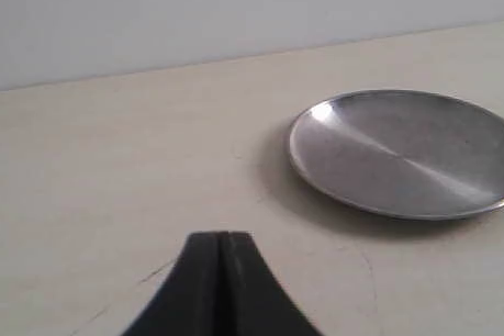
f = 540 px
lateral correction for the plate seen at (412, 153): right
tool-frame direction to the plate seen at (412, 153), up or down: down
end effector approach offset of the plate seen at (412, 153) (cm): 33.8
